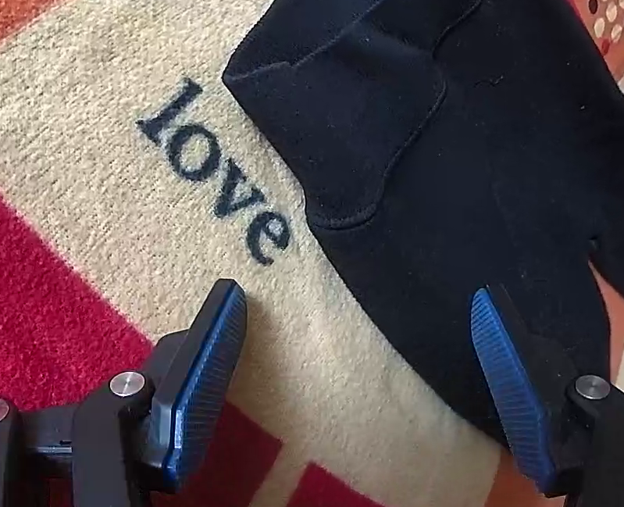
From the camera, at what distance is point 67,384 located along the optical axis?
95 millimetres

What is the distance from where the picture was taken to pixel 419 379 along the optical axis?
0.18 m

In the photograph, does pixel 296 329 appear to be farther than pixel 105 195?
Yes

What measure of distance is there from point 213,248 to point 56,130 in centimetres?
5.1

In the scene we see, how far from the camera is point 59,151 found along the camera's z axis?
9.9 centimetres

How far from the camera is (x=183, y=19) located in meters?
0.13

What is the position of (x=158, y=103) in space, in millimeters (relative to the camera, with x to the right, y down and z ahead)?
(-41, -38, 119)

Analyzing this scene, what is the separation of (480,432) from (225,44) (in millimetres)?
199

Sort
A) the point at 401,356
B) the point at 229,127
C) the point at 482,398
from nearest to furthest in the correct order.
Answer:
the point at 229,127 → the point at 401,356 → the point at 482,398

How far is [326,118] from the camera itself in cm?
14.8

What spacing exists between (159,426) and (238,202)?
2.89 inches

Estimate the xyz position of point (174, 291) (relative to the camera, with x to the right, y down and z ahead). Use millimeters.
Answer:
(-34, 10, 117)

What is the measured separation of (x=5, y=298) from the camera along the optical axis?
0.09 meters

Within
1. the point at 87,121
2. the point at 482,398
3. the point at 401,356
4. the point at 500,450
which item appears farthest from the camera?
the point at 500,450

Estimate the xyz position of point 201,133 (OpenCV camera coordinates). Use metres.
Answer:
(-0.031, -0.032, 0.128)

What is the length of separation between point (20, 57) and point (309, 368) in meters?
0.12

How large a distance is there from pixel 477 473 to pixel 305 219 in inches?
6.05

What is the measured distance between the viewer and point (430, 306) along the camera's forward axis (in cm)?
17.4

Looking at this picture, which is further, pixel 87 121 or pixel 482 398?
pixel 482 398

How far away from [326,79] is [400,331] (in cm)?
9.2

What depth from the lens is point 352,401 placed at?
0.507 feet

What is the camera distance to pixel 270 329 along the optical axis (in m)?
0.14

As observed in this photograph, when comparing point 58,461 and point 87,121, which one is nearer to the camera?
point 58,461
